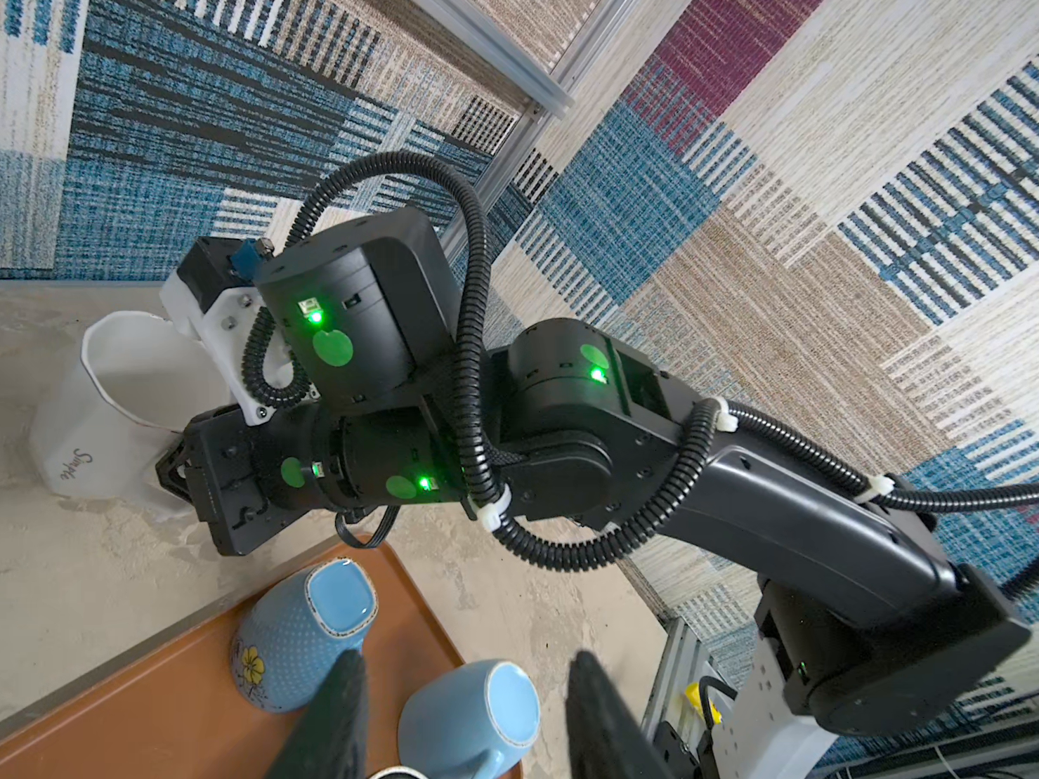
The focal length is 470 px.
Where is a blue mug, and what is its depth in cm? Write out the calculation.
Position in the image: (470, 718)
Opposite edges: (419, 690), (510, 768)
Size in the image = sqrt((510 - 419)**2 + (768 - 690)**2) = 120 px
True size ~ 9.4 cm
Depth = focal length * true size / size in the image = 470 * 9.4 / 120 = 36.8 cm
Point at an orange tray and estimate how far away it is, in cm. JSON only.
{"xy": [147, 759], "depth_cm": 29.7}
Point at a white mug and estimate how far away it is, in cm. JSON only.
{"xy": [90, 426], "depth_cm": 27.2}
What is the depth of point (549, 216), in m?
0.78
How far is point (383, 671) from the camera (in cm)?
42.2
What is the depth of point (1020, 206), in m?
0.51
